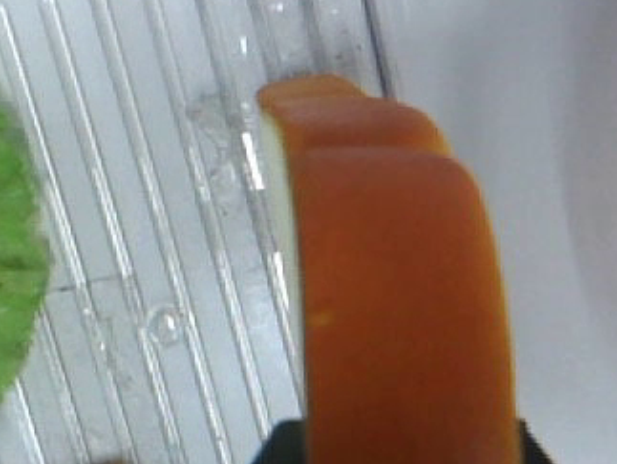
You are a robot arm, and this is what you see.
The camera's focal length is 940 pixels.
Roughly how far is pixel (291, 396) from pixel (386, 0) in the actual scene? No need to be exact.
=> 9 cm.
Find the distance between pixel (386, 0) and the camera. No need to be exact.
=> 20 cm.
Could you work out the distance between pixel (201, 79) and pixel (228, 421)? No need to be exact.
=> 8 cm.
